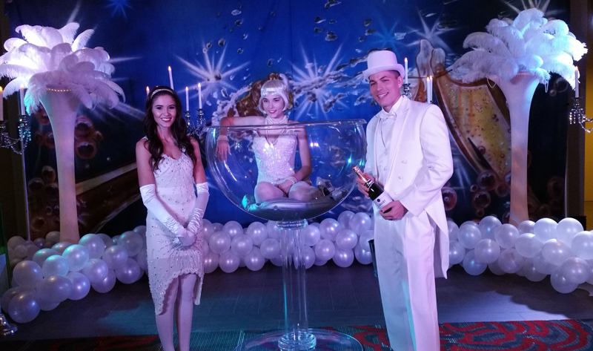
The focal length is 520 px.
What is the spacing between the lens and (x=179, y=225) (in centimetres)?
304

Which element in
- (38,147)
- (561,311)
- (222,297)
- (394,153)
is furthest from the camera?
(38,147)

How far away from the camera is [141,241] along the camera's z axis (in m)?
5.30

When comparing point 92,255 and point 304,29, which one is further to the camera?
point 304,29

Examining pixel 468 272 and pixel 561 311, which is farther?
pixel 468 272

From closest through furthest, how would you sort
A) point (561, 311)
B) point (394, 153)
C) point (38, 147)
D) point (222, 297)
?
point (394, 153) → point (561, 311) → point (222, 297) → point (38, 147)

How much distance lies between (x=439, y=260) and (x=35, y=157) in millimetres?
5223

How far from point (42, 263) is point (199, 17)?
11.2ft

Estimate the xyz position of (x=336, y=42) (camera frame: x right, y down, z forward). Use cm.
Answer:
(49, -164, 642)

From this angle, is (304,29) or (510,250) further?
(304,29)

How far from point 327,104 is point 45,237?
3853 mm

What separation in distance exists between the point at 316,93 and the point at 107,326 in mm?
3650

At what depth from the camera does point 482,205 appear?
21.3ft

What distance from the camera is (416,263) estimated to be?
279cm

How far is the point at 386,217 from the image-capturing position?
279cm

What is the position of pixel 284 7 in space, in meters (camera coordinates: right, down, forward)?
(-0.15, -2.07, 6.38)

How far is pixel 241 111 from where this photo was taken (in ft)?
21.3

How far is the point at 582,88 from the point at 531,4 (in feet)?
3.86

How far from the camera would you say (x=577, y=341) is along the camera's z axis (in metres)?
3.56

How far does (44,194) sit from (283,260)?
442 cm

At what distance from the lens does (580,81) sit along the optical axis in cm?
607

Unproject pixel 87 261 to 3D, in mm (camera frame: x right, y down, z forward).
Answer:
(-1965, 810, 4898)

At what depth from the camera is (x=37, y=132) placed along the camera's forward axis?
6.26m
